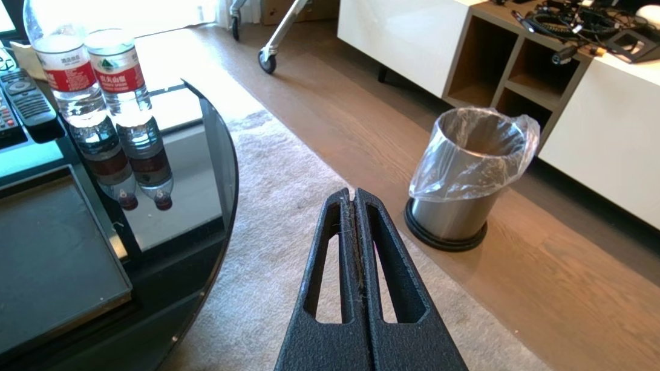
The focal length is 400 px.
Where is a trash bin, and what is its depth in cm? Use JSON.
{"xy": [480, 164], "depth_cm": 82.4}
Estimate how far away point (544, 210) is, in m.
1.157
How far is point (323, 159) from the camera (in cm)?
127.6
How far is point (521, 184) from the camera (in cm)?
123.1
